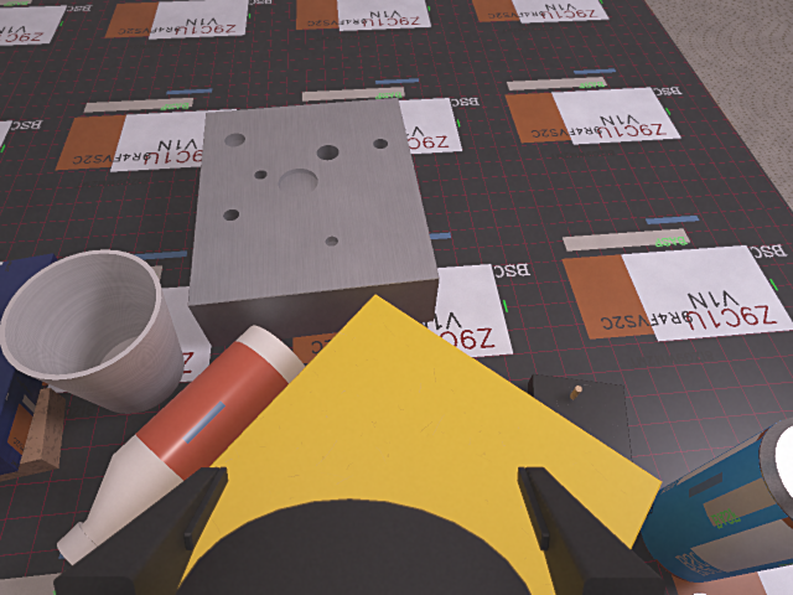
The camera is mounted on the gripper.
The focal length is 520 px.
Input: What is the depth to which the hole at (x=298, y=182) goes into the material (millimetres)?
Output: 4 millimeters
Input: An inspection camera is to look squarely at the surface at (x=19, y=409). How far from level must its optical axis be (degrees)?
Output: 0°
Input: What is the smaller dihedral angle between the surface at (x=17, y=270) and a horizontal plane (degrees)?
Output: 11°
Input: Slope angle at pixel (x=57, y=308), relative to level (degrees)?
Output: 81°
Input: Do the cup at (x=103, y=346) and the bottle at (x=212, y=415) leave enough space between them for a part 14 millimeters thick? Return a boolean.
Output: True
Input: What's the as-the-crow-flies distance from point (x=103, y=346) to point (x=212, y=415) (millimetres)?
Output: 134 millimeters
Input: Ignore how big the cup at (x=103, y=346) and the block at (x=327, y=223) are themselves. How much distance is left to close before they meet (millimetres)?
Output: 12 millimeters
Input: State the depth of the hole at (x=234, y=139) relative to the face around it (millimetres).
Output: 7 millimeters
